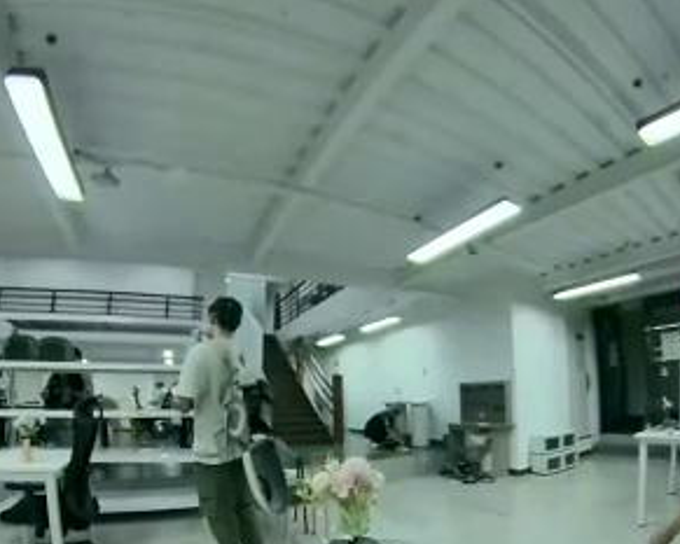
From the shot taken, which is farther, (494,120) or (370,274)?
(370,274)

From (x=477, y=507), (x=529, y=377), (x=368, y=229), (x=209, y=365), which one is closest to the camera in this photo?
(x=209, y=365)

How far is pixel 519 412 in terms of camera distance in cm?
405.2

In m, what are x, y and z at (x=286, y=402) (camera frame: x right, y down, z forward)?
(-1.040, 2.458, 6.334)

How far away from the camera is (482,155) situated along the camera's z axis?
2616 mm

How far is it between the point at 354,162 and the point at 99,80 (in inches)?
68.81

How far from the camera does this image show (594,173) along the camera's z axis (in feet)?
8.663

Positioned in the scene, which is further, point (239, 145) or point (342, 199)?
point (342, 199)

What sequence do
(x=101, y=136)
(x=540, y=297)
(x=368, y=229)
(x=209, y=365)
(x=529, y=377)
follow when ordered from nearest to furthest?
1. (x=209, y=365)
2. (x=101, y=136)
3. (x=368, y=229)
4. (x=529, y=377)
5. (x=540, y=297)

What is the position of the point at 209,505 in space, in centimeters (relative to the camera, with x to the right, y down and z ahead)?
(-77.3, 130.2, 165.2)

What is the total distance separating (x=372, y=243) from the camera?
4094mm

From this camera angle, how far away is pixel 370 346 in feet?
21.830

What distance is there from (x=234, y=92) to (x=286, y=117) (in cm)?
36.9

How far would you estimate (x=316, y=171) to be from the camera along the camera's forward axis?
8.273ft

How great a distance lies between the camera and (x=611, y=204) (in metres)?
3.033

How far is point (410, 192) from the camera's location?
311.6cm

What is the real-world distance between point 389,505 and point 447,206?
2.952 meters

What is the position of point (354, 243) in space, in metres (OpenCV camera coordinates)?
(0.160, -0.324, 4.121)

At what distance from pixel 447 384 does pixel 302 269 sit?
2802 mm

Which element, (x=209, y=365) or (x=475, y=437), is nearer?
(x=209, y=365)

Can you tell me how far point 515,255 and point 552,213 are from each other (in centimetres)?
137.7

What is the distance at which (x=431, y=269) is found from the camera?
4.427 m

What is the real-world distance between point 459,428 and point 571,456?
170.3 centimetres
